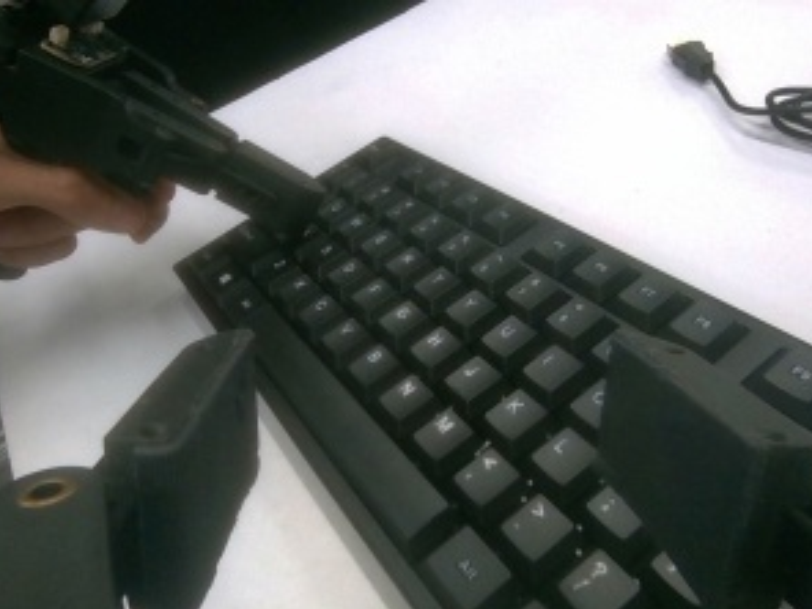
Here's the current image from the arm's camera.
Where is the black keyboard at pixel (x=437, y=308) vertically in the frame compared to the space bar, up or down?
Up.
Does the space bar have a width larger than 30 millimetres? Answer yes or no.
No.
